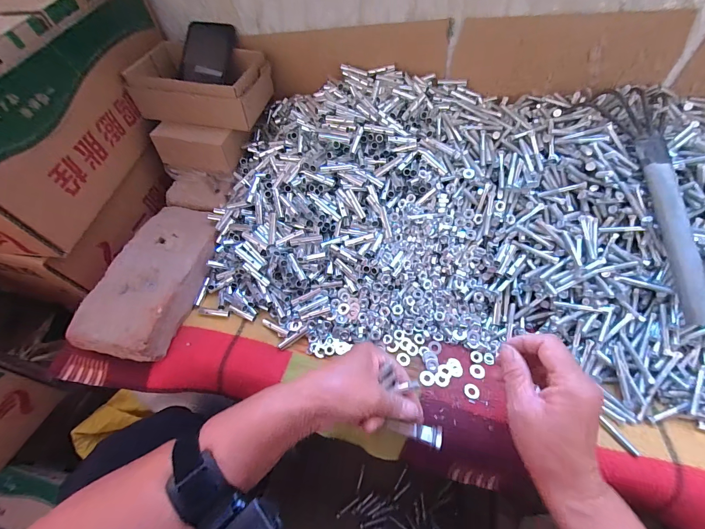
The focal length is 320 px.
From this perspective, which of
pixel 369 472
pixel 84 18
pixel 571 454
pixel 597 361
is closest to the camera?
pixel 571 454

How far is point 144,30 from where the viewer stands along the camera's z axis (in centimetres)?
50.8

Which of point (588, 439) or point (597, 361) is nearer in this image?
point (588, 439)

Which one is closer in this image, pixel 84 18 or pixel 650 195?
pixel 650 195

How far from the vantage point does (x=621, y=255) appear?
38.4cm

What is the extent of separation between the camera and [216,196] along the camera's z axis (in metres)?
0.51

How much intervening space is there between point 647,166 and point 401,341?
0.36m

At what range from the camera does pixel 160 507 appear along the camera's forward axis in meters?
0.24

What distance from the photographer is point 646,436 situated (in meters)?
0.34

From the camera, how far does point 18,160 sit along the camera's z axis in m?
0.34

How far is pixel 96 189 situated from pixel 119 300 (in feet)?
0.54

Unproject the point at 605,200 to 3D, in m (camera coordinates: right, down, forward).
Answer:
(0.306, -0.077, 0.382)

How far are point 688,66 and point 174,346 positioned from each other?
30.84 inches

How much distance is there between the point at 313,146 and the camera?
1.538 feet

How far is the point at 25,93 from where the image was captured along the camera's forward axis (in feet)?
1.12

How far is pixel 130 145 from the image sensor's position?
1.607ft

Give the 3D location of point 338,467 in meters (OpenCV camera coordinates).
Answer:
(-0.031, 0.449, 0.698)

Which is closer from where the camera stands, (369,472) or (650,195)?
(650,195)

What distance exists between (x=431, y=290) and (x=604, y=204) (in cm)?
23.7

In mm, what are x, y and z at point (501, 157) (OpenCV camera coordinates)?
(197, -141, 419)

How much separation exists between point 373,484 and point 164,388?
51.1cm

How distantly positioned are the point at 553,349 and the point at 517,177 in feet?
0.79

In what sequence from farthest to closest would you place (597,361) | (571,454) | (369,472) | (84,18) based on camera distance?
(369,472)
(84,18)
(597,361)
(571,454)
